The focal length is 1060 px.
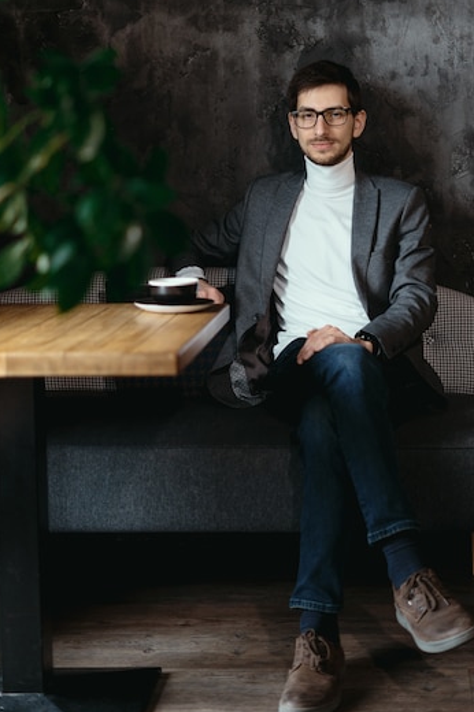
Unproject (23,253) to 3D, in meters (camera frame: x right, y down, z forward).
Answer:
(-0.18, -0.09, 0.90)

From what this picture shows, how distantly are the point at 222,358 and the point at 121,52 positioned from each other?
40.4 inches

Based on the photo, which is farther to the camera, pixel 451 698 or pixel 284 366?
pixel 284 366

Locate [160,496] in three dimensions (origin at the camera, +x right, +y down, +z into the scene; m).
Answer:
(-0.17, 0.32, 2.41)

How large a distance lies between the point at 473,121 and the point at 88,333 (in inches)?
64.8

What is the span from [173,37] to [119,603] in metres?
1.61

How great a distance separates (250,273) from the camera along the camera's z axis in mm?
2799

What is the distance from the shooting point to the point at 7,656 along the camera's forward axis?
2074mm

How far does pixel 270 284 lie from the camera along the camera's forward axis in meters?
2.75

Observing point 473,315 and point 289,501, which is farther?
point 473,315

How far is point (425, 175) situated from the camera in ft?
10.2

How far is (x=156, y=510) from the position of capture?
2410mm

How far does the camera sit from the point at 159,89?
3.12 m

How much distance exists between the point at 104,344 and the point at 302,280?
115 cm

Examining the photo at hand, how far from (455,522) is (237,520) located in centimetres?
49

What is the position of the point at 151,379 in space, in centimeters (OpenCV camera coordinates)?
(-24, 7, 291)

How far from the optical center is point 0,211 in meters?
0.89

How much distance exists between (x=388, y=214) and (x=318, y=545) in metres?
0.95

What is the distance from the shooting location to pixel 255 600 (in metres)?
2.68

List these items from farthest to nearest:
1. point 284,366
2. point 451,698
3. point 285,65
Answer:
point 285,65 > point 284,366 > point 451,698

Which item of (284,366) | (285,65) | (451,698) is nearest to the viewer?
(451,698)

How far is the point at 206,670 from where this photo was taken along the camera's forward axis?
229 centimetres

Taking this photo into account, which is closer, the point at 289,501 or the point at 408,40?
the point at 289,501
